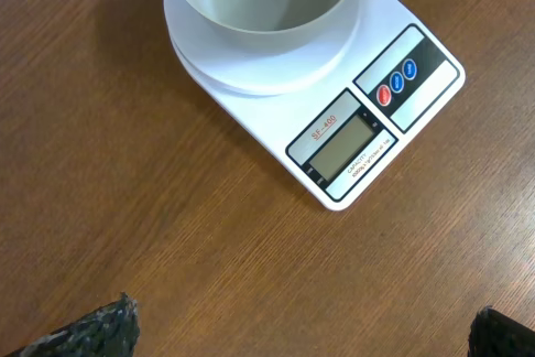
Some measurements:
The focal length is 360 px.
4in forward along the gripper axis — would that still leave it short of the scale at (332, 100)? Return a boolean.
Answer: true
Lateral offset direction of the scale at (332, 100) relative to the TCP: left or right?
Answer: right
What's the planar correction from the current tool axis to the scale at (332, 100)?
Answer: right: 0.7in, then up: 0.8in
